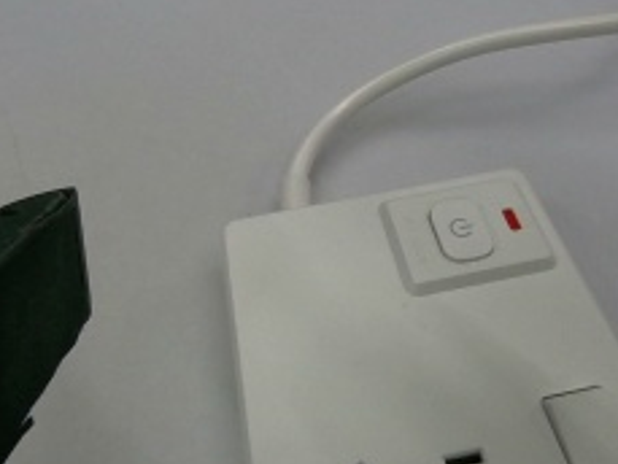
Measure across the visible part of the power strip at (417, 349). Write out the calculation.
True span ≈ 8.4 cm
Edge pixels: (238, 367), (609, 330)
Span in the image = √((609 − 238)² + (367 − 330)²) = 373 px
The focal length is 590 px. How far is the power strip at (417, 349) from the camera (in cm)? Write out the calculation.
Distance = focal length × true span / span in the image = 590 × 8.4 / 373 = 13.3 cm
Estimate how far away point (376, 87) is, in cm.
19.7
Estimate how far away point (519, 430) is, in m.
0.119
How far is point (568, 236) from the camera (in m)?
0.175
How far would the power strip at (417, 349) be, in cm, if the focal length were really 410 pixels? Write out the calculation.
Distance = focal length × true span / span in the image = 410 × 8.4 / 373 = 9.2 cm
